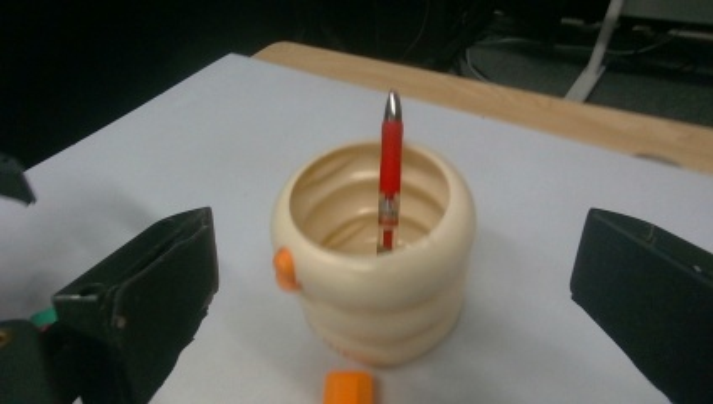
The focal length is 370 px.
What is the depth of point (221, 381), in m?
0.221
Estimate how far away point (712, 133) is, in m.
0.340
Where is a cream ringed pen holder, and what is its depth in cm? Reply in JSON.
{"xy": [382, 300], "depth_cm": 15.7}
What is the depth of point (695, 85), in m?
1.359
